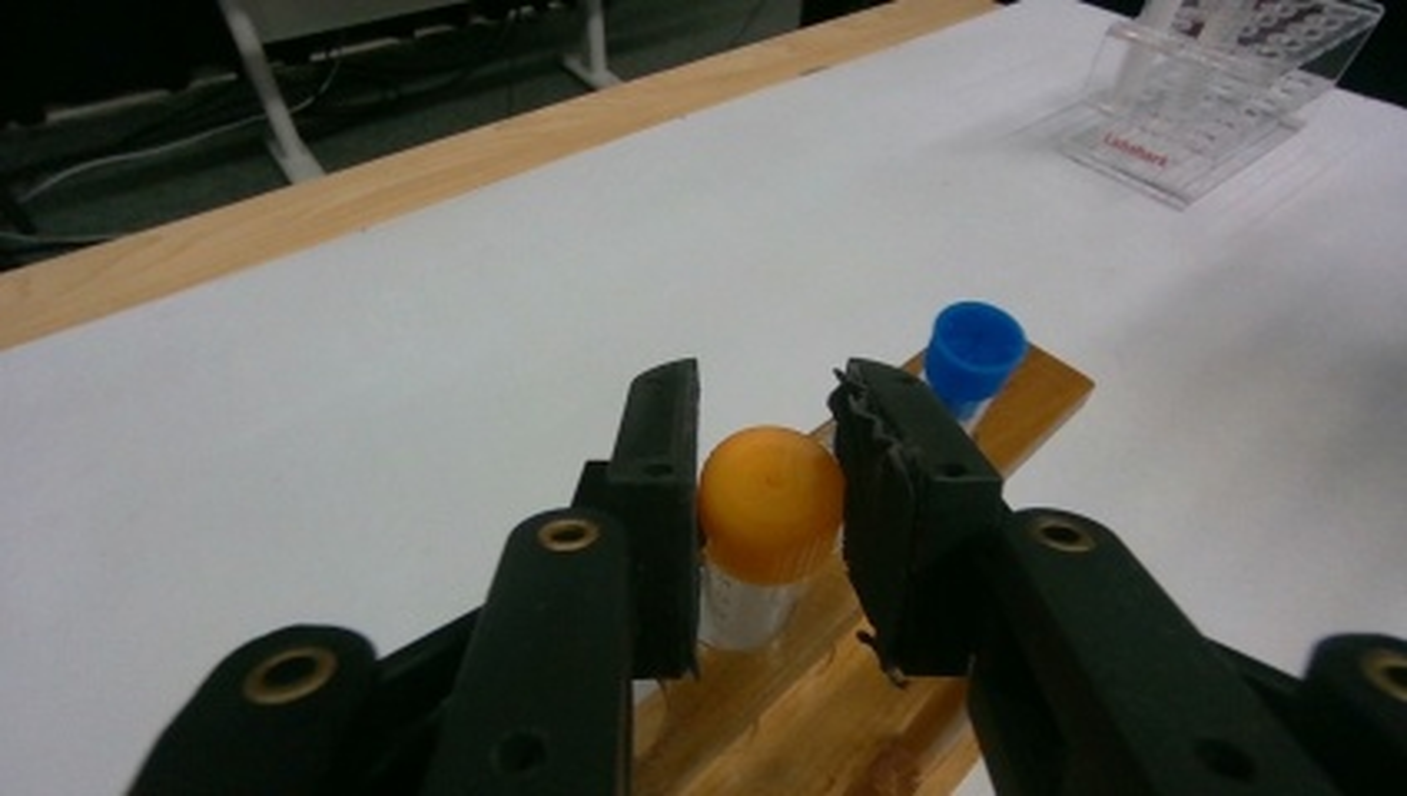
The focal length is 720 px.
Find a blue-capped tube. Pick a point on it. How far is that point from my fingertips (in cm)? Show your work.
Where the fingertips would meet: pixel (769, 440), depth ≈ 11.2 cm
Blue-capped tube: pixel (970, 349), depth ≈ 12.9 cm
Ahead = object depth - fingertip depth = 12.9 - 11.2 = 1.7 cm
Right of the fingertips ≈ 3.8 cm
Down from the fingertips ≈ -1.5 cm
Straight-line distance = √(ahead² + right² + down²) = √(1.7² + 3.8² + (-1.5)²) = 4.4 cm
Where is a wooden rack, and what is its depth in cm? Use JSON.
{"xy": [1010, 412], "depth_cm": 16.5}
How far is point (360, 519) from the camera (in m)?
0.24
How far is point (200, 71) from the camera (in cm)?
171.7
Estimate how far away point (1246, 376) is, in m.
0.30
